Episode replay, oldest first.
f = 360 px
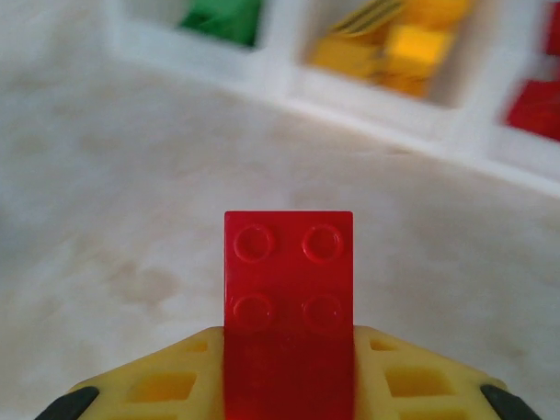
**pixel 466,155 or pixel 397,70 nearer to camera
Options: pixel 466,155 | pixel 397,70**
pixel 466,155

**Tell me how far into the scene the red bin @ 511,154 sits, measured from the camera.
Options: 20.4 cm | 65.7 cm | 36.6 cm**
20.4 cm

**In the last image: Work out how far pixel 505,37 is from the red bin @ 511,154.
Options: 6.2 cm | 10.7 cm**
6.2 cm

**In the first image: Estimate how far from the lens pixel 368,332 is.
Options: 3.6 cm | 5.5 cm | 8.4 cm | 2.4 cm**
8.4 cm

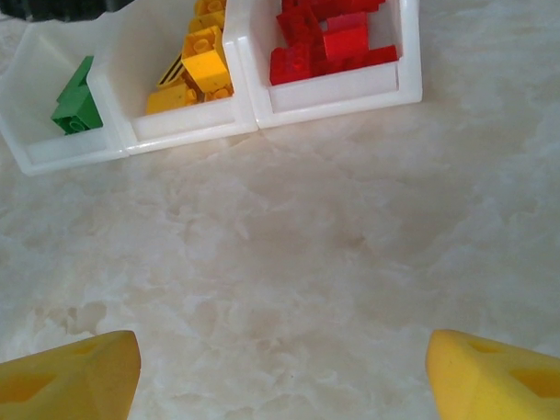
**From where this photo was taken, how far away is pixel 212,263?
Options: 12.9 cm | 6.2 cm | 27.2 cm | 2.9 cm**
27.2 cm

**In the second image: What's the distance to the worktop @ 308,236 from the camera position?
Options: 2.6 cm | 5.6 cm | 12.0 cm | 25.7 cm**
25.7 cm

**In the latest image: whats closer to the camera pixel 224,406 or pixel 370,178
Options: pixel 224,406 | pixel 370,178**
pixel 224,406

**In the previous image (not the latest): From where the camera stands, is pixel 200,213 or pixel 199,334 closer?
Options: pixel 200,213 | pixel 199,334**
pixel 199,334

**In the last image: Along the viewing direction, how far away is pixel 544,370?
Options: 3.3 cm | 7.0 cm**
7.0 cm

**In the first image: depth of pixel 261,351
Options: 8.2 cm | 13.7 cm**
8.2 cm

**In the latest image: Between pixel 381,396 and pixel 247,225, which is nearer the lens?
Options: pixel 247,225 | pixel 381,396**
pixel 381,396

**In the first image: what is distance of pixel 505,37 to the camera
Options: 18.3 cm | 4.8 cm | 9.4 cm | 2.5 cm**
18.3 cm

